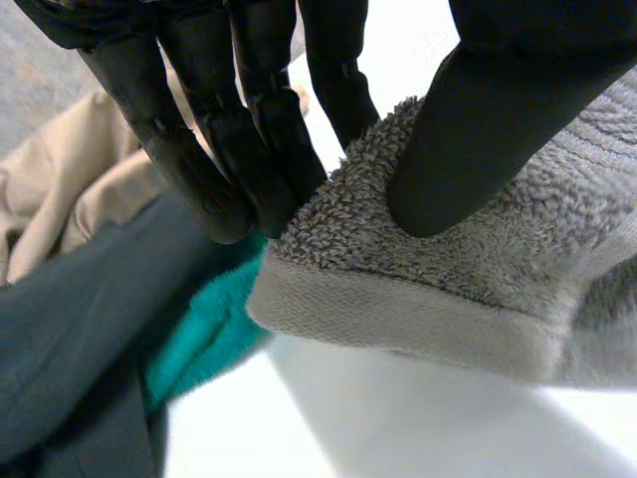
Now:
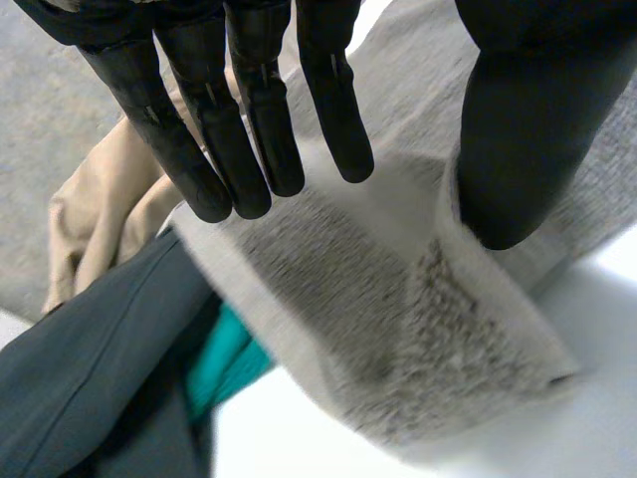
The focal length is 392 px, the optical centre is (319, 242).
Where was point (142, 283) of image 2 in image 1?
[108, 274]
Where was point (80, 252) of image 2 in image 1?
[19, 229]
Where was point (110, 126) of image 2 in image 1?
[68, 101]
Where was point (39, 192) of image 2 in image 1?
out of view
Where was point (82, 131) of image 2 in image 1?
[33, 100]
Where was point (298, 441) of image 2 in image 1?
[253, 437]
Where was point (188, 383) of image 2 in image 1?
[146, 377]
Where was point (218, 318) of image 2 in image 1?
[183, 315]
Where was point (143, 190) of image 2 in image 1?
[98, 173]
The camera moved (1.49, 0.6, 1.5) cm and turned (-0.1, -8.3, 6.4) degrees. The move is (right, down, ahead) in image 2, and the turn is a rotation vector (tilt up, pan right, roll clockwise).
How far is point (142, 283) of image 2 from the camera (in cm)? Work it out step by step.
In image 1: (108, 274)
Lens distortion: small
With the camera's turn undone = (108, 274) rotated by (0.1, 8.3, -6.4) degrees = (181, 290)
Parallax in x = 181 - 142 = 39 px
Pixels from centre = 181 - 319 = -138 px
Depth = (focal length * move right - pixels from centre * move ahead) / parallax = (392 * 1.49 - (-138) * 1.5) / 39 = (584.08 - (-207)) / 39 = 791.08 / 39 = 20.3 cm
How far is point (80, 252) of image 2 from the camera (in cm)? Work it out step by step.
In image 1: (19, 229)
Lens distortion: small
With the camera's turn undone = (19, 229) rotated by (0.1, 8.3, -6.4) degrees = (101, 257)
Parallax in x = 101 - 80 = 21 px
Pixels from centre = 101 - 319 = -218 px
Depth = (focal length * move right - pixels from centre * move ahead) / parallax = (392 * 1.49 - (-218) * 1.5) / 21 = (584.08 - (-327)) / 21 = 911.08 / 21 = 43.4 cm
